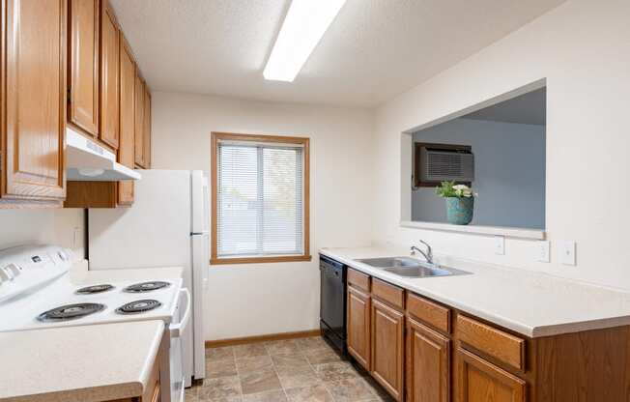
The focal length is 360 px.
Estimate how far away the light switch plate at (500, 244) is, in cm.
227.7
